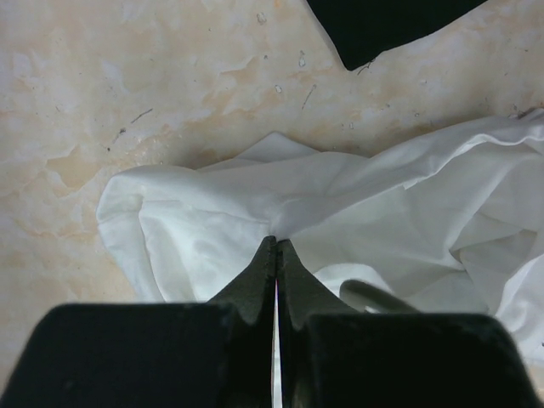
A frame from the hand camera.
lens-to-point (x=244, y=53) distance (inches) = 9.1
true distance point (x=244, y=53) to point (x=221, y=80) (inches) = 1.0
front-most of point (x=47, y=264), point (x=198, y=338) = point (x=198, y=338)
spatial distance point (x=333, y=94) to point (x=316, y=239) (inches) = 4.1
